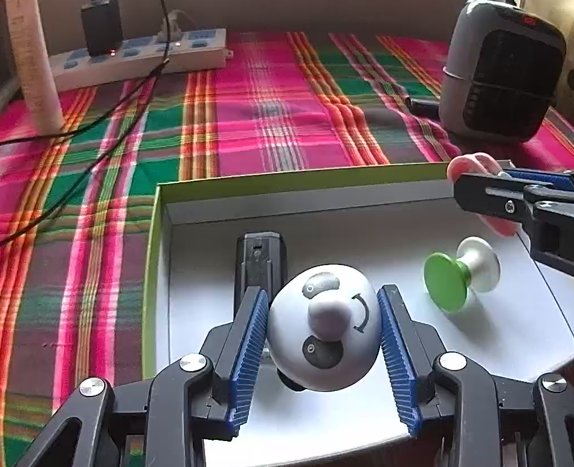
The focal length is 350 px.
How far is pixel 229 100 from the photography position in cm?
30.5

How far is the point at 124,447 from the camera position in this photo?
7.0cm

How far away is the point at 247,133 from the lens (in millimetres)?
273

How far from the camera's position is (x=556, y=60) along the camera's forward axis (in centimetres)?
20.8

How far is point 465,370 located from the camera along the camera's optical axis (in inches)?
2.82

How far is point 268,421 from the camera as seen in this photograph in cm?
14.1

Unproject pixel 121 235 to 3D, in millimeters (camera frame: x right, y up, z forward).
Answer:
(-105, -3, 204)

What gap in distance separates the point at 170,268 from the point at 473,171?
0.169m

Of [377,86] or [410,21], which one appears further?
[410,21]

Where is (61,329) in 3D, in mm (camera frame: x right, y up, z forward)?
(-129, -56, 162)

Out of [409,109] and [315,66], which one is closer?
[409,109]

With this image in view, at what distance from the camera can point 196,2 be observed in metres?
0.418

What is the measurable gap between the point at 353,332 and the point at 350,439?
0.230 feet

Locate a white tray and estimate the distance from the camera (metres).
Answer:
(564, 309), 0.171 metres

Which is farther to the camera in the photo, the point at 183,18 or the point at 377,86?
the point at 183,18

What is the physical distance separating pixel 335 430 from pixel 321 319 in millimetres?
74

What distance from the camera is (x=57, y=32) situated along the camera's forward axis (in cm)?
38.4

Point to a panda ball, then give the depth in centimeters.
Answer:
[321,329], 10.3 centimeters

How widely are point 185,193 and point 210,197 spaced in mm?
15
